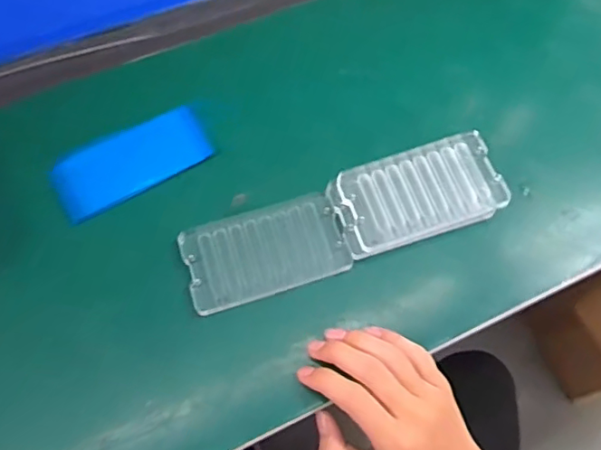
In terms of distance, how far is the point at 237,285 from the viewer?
16.90 inches

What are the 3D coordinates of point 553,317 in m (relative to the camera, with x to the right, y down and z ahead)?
(0.493, 0.181, 1.086)

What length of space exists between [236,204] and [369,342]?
0.503 ft

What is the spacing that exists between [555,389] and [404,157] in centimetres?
85.7

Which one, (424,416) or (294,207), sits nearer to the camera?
(424,416)

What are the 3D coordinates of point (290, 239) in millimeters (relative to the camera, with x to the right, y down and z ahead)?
(-8, 11, 442)

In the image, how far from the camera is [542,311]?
109.0 cm

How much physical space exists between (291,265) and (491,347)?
82.3cm

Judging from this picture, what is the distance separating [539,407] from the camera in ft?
3.65

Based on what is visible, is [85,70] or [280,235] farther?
[85,70]

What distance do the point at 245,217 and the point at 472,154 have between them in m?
0.19

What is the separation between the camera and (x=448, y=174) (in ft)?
1.45

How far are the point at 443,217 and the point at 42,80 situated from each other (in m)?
0.36

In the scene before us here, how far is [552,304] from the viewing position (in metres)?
1.08

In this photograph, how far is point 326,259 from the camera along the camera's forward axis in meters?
0.44

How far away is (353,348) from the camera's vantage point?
39.7cm

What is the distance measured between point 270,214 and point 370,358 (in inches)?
5.33

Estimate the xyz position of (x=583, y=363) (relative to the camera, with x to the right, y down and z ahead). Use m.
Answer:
(0.540, 0.265, 1.061)

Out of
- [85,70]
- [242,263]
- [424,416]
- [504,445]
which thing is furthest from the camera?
[504,445]

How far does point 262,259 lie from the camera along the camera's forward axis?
43.7 cm

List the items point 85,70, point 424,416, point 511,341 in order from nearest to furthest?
point 424,416 < point 85,70 < point 511,341

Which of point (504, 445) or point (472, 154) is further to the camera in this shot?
point (504, 445)

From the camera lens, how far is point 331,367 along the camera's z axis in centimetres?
39.6
